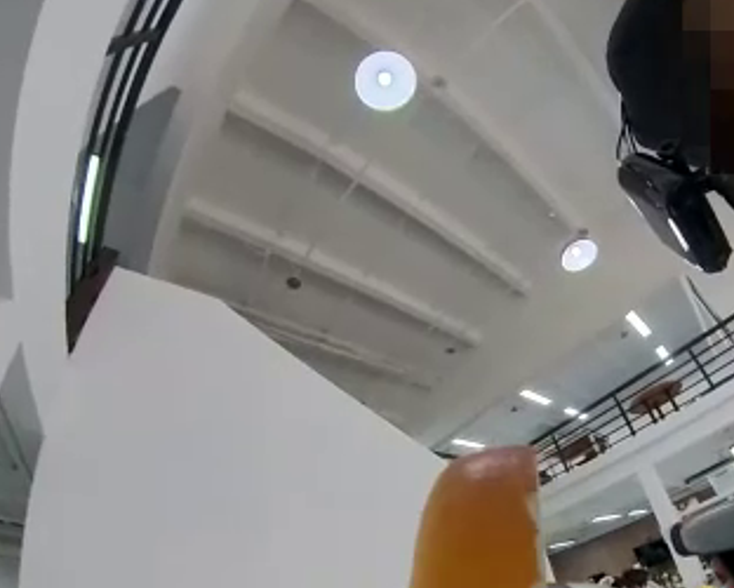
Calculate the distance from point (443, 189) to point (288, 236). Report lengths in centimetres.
183.5 centimetres
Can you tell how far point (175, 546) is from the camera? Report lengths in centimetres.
136.5 centimetres
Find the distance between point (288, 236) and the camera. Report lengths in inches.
177.8 inches
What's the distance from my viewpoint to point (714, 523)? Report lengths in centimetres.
12.1 centimetres
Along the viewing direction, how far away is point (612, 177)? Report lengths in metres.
3.594 metres
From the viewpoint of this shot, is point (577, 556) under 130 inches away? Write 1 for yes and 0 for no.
0
